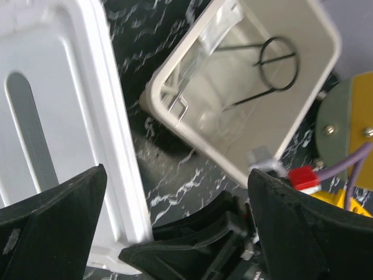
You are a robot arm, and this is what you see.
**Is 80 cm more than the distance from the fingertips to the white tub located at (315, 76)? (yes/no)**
yes

